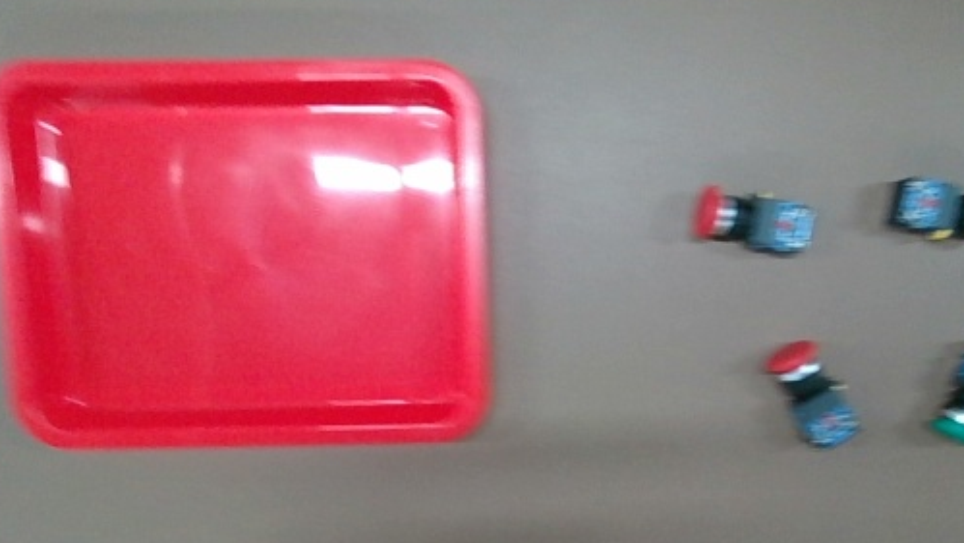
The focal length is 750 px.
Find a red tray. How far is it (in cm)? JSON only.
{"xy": [238, 248], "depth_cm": 54.1}
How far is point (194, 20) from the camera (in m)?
0.518
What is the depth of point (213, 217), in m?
0.537
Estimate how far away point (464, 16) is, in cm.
52.6
